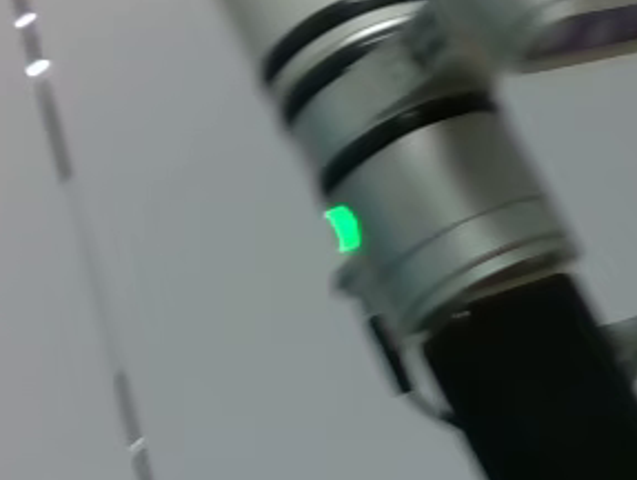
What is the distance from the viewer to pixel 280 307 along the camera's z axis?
0.867 meters

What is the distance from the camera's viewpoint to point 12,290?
836mm

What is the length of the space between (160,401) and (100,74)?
20.3cm

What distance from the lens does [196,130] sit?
0.863 m

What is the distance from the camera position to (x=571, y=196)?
0.909 m

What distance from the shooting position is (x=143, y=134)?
33.70 inches

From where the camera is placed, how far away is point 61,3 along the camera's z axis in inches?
33.51

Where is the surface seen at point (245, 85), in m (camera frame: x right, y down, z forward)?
(-0.045, -0.097, 0.869)

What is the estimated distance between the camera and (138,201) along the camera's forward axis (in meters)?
0.853

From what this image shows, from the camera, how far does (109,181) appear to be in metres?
0.851

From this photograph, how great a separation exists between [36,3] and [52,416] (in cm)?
24.9

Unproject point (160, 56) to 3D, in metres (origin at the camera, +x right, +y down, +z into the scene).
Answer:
(-0.096, -0.113, 0.860)

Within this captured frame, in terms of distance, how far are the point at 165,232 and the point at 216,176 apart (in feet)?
0.155

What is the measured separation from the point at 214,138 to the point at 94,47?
88mm

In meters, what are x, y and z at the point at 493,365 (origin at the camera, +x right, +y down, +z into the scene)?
(0.047, 0.034, 0.360)

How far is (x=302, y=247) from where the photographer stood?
2.860ft
